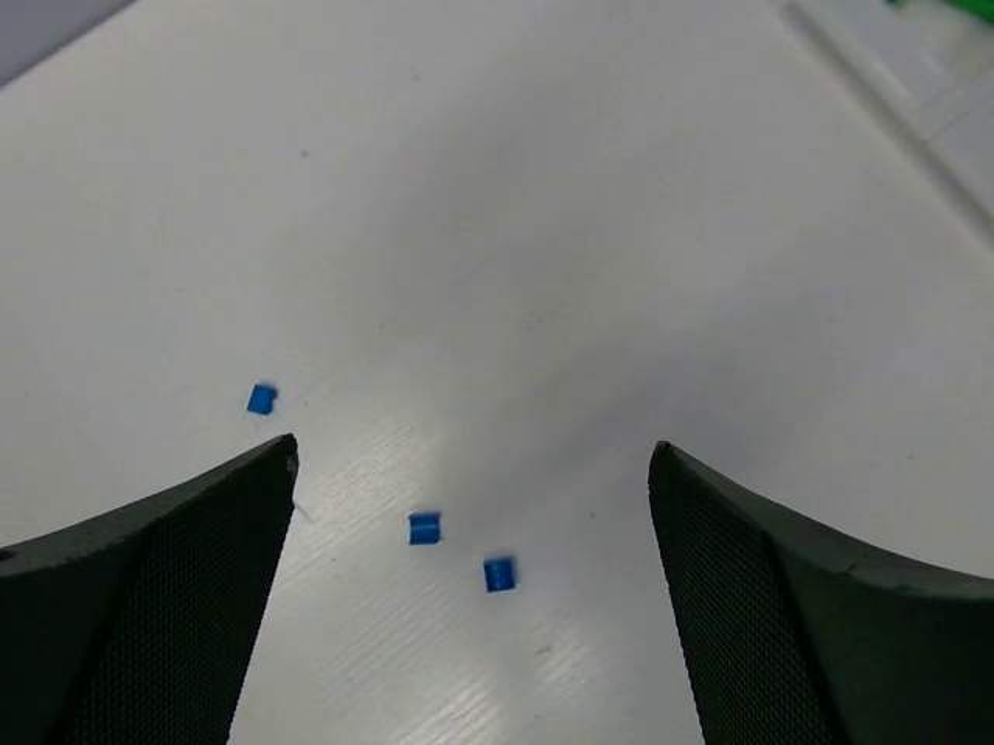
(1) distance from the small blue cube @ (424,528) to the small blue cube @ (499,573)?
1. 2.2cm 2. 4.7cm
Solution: 2
